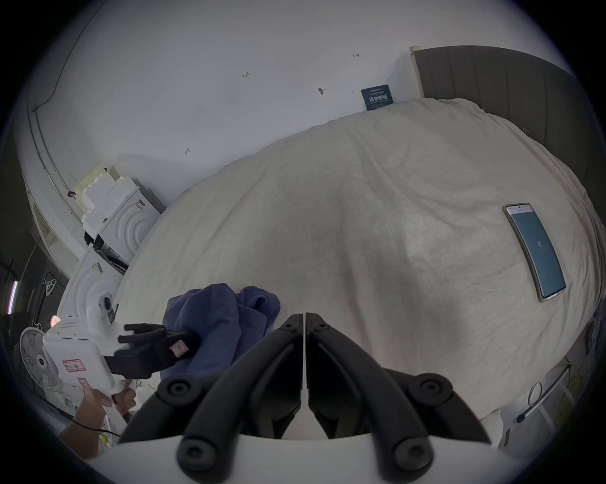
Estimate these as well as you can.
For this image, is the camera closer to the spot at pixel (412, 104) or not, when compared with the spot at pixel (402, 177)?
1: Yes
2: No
2
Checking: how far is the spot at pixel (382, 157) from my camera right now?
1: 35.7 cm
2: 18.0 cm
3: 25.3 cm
1
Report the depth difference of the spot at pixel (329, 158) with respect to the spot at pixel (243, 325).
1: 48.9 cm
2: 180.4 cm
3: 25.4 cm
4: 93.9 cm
3
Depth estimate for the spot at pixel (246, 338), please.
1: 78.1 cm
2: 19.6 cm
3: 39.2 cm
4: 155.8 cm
2
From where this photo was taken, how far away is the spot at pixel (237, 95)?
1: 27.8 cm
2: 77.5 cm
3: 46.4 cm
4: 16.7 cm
2
